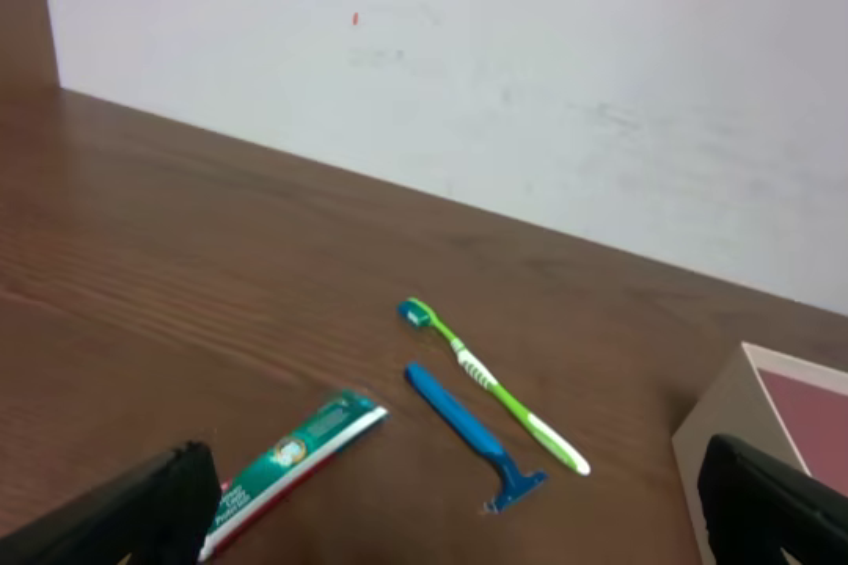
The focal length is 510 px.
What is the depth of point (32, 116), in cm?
53.9
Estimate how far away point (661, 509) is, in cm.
30.9
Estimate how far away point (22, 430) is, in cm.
25.3
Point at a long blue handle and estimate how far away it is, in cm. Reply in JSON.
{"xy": [434, 393], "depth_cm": 32.9}
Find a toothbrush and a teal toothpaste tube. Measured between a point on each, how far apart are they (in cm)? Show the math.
Toothbrush: at (416, 313), depth ≈ 39.9 cm
Teal toothpaste tube: at (350, 415), depth ≈ 29.7 cm
Gap across the image ≈ 6.3 cm
Depth gap = 39.9 - 29.7 = 10.2 cm
Distance = √(gap across the image² + depth gap²) = √(6.3² + 10.2²) = 12.0 cm
